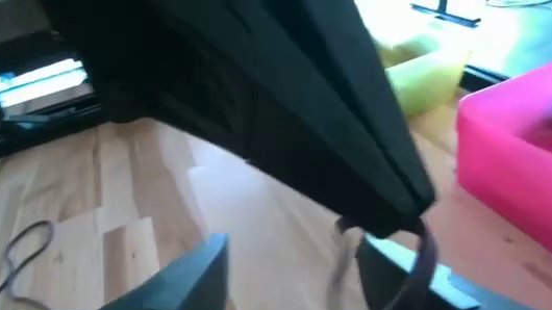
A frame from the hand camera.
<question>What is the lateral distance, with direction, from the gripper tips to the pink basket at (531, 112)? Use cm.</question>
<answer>right 21.0</answer>
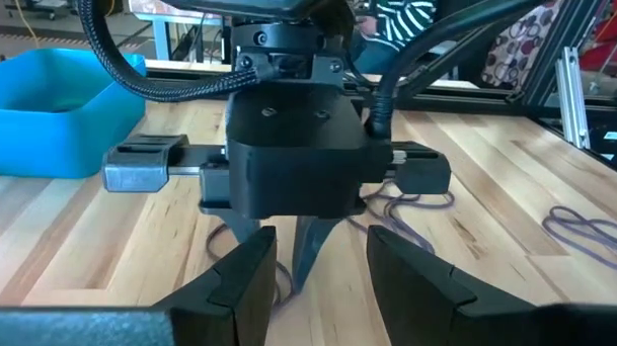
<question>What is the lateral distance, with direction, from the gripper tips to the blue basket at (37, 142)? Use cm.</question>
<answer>left 22.1</answer>
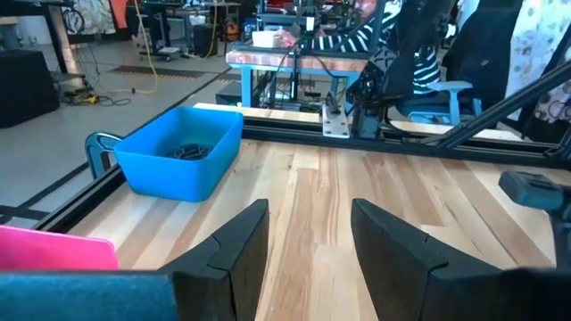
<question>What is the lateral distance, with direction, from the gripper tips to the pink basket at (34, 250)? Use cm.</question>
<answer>left 21.8</answer>
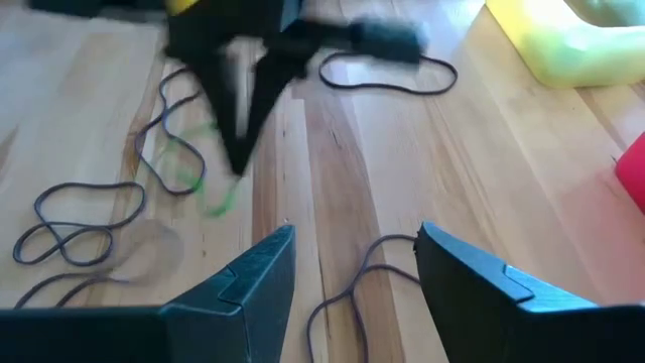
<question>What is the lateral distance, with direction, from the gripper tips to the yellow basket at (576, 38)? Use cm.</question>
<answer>right 19.7</answer>
